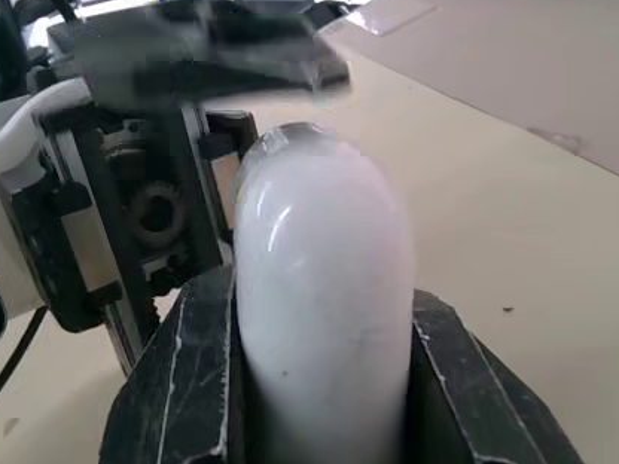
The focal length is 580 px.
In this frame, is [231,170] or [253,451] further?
[231,170]

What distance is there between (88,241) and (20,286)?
3.5cm

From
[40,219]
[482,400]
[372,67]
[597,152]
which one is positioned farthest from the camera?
[372,67]

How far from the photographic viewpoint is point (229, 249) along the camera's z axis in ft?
0.465

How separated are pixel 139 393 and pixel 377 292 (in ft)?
0.091

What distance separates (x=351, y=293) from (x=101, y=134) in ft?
0.271

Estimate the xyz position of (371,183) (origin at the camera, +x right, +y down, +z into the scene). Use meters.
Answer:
(0.007, -0.006, 0.068)

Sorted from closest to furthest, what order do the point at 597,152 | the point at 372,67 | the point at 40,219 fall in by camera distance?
the point at 40,219 < the point at 597,152 < the point at 372,67

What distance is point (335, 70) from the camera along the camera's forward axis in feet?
0.315

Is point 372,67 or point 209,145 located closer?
point 209,145

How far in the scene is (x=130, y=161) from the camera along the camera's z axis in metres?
0.128

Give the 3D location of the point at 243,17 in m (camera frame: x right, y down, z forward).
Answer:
(-0.013, -0.043, 0.115)

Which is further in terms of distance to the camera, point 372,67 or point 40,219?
point 372,67

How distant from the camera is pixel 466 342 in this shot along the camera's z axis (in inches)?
2.82

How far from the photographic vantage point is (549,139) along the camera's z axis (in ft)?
1.095

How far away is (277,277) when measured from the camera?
64mm

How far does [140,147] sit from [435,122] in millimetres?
296

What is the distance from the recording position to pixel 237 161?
0.139m

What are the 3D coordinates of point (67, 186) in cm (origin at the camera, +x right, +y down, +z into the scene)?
(-5.2, -1.0, 12.1)

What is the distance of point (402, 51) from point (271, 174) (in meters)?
0.457

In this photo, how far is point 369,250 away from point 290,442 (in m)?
0.023

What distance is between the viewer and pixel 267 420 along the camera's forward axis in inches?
2.62

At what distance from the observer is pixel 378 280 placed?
0.064 meters
